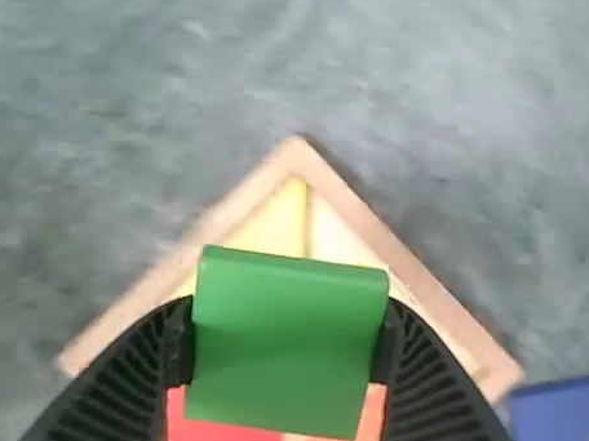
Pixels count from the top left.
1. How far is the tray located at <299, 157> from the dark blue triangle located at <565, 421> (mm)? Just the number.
135
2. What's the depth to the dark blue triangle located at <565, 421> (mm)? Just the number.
210
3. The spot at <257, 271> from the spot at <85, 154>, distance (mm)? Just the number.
117
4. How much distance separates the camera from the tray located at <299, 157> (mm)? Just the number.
203
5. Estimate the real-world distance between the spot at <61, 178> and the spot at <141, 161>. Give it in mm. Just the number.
30
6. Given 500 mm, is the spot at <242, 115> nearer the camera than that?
yes
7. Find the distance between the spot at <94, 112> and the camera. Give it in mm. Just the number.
210
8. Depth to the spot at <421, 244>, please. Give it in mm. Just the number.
212
